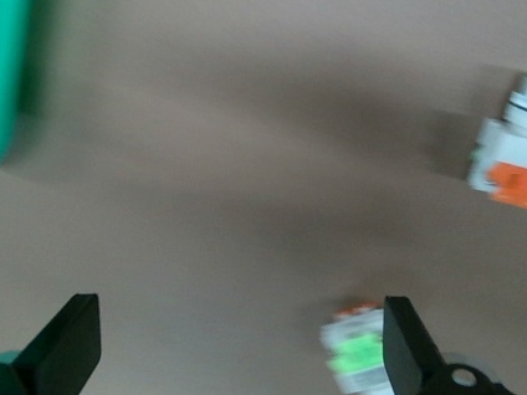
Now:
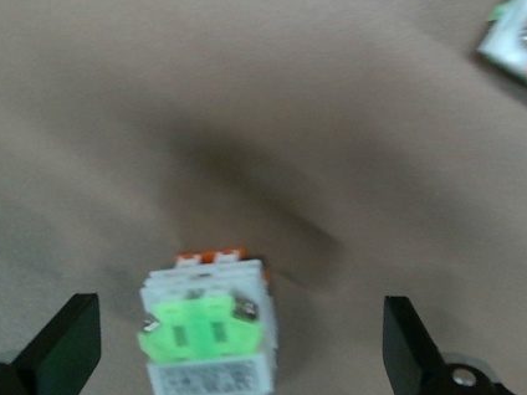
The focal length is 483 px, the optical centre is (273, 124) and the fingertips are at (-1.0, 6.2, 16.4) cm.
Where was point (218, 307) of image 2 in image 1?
[369, 339]
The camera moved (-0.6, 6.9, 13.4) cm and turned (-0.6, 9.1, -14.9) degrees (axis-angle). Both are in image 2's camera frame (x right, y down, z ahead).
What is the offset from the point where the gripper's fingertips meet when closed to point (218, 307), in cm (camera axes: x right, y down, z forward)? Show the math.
Same point in image 1: (369, 339)
Lens distortion: small
With the camera's turn undone = (369, 339) rotated by (0.6, -9.1, 14.9) degrees = (235, 338)
Disparity in y = 338 − 307 = 31 px
Pixels from centre = 338 − 124 = 214 px
Depth = (focal length × move down − pixels from centre × move ahead) / disparity = (483 × 6.9 − 214 × 13.4) / 31 = (3332.7 − 2867.6) / 31 = 465.1 / 31 = 15.0 cm
Right of the camera = (x − centre x) × depth / focal length = (218 − 273) × 15.0 / 483 = -1.7 cm
Down from the camera = (y − centre y) × depth / focal length = (307 − 124) × 15.0 / 483 = 5.7 cm
Offset = (right, down, depth) − fingertips = (-1.7, 5.7, 15.0) − (-1.0, 6.2, 16.4) = (-0.7, -0.5, -1.4) cm
Between the fingers? yes
